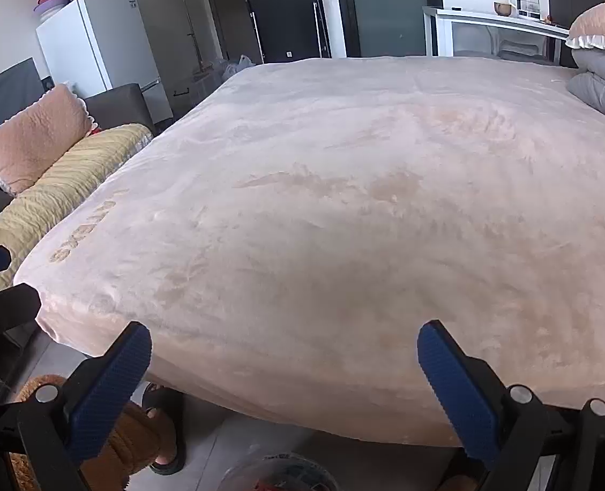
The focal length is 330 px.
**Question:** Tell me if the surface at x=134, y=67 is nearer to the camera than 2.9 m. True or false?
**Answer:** true

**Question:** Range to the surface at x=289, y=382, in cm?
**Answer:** 32.7 cm, roughly.

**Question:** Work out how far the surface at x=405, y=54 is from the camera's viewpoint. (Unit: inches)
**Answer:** It's 75.2 in away.

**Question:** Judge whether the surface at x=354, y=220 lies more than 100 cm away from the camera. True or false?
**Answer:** false

